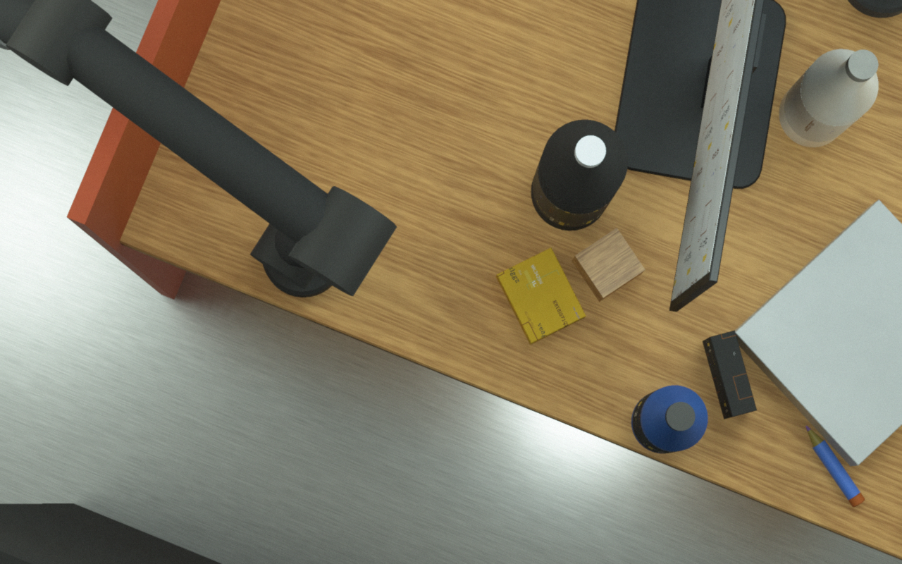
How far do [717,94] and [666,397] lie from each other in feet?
1.077

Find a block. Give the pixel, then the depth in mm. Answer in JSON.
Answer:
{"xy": [608, 264], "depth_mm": 2566}

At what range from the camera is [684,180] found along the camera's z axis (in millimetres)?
2633

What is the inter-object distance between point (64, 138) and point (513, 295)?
93.9 cm

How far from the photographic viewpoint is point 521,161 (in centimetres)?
263.2

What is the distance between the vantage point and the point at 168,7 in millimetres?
2391

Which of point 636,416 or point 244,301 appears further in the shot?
point 244,301

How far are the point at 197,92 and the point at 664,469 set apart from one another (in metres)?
0.964

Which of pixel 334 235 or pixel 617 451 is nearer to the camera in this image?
pixel 334 235

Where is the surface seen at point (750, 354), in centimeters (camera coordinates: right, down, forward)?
(33.2, 8.0, 259.2)

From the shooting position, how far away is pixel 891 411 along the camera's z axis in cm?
256.4

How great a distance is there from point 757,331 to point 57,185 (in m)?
1.140

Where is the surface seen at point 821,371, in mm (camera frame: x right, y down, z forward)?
(406, 98, 2567)

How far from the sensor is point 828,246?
2.581m

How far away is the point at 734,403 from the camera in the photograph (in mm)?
2540

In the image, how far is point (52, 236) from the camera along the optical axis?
3259 mm

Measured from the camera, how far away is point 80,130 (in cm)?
327.4
